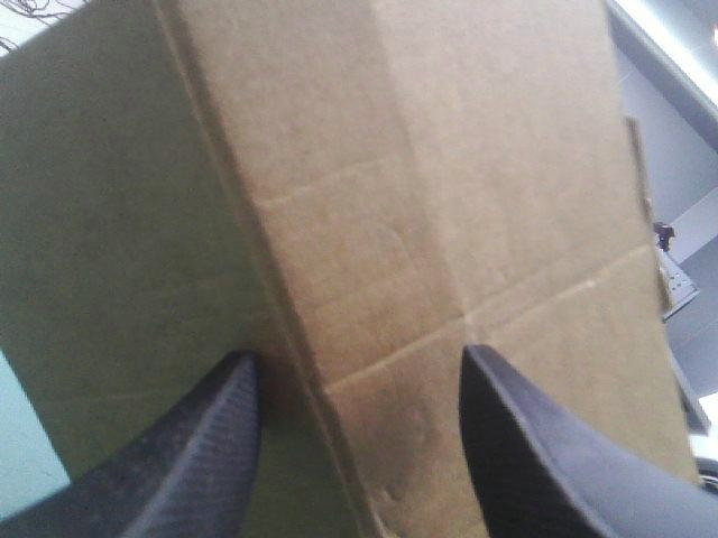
Are the camera and the spot at pixel 275,238 separated by more than 200 millimeters? no
Point to a brown cardboard box, then give the depth in millimeters. If something is missing from the image, reply "NOT_FOUND". 449,168, 142 millimeters
